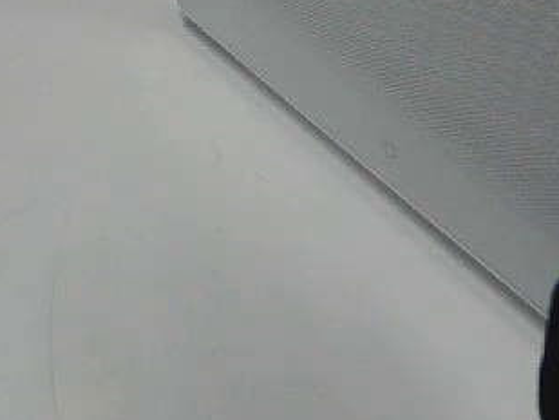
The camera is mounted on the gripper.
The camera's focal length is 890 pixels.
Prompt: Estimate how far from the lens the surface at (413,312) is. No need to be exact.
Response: Roughly 42 cm.

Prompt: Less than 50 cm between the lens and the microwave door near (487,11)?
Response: Yep.

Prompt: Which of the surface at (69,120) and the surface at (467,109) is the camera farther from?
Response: The surface at (69,120).

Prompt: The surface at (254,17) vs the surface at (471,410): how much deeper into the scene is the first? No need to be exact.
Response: Roughly 8 cm.

